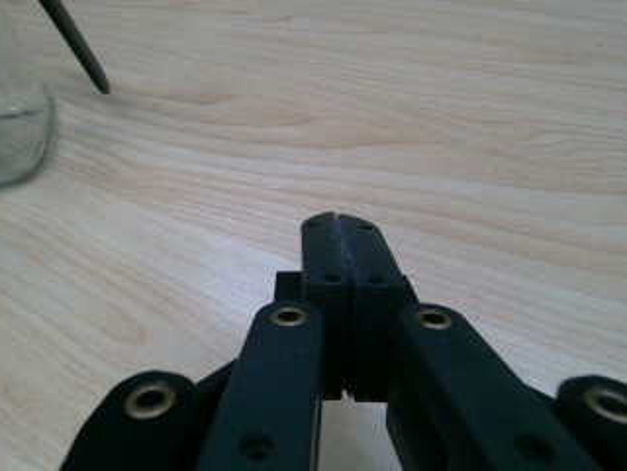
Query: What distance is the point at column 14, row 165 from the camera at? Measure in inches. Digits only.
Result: 7.9
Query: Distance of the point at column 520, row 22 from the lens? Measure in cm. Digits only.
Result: 27.1
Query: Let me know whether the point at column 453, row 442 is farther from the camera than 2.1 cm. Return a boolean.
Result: True
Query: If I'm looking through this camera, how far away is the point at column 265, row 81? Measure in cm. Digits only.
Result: 23.9
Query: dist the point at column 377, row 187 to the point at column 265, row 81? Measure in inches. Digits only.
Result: 4.1
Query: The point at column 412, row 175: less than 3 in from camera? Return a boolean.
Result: False
